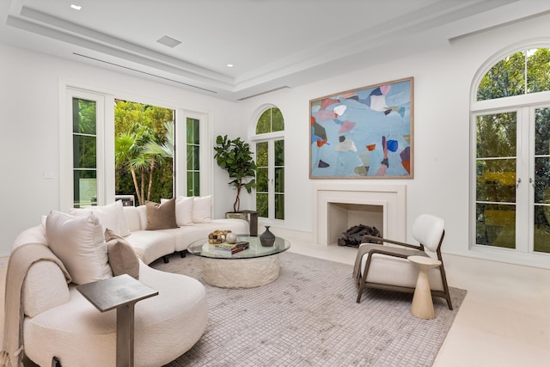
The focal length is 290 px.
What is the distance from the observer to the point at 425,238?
2.91 meters

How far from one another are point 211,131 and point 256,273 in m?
3.96

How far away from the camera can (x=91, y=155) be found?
4.66 metres

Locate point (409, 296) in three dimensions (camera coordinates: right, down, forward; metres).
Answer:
(1.34, 1.13, 2.92)

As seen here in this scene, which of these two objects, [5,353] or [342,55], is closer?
[5,353]

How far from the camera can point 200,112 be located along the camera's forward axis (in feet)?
20.0

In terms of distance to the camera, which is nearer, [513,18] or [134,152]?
[513,18]

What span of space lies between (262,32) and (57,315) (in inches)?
148

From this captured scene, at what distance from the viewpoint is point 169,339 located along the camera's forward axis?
168 centimetres

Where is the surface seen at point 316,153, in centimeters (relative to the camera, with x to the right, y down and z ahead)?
(76, -55, 538)

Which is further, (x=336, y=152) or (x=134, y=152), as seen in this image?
(x=134, y=152)

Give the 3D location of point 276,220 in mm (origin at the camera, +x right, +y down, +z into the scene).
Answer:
(27, 778, 6188)

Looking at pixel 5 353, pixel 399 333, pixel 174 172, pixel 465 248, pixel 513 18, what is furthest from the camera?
pixel 174 172

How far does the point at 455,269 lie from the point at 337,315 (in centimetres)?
210

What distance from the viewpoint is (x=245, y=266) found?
3.07 m

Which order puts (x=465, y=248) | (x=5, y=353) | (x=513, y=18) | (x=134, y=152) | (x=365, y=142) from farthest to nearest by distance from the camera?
1. (x=134, y=152)
2. (x=365, y=142)
3. (x=465, y=248)
4. (x=513, y=18)
5. (x=5, y=353)

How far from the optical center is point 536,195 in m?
3.54

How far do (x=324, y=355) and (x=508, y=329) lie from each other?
1537mm

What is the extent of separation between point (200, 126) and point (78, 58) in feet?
7.91

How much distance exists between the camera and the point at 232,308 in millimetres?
2629

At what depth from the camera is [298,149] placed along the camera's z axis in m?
5.68

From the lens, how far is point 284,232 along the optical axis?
19.4ft

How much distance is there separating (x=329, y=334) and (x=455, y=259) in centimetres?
263
